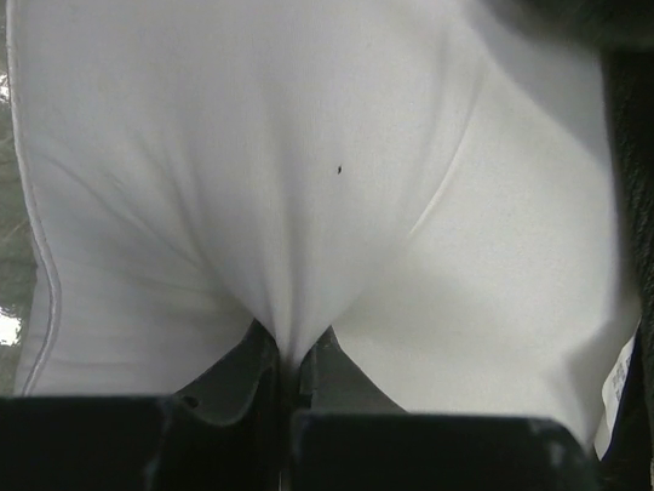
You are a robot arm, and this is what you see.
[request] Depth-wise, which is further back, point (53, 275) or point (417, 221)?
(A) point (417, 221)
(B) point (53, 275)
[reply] (A)
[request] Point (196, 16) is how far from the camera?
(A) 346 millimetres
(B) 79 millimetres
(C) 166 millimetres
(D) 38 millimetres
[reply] (C)
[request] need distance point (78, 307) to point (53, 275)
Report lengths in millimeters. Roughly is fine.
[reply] 13 millimetres.
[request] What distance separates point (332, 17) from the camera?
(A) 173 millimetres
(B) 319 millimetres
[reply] (A)
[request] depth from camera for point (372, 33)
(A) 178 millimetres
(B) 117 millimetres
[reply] (A)
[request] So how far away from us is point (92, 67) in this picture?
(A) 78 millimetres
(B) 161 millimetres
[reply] (B)
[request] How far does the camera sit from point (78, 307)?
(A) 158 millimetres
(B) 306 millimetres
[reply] (A)
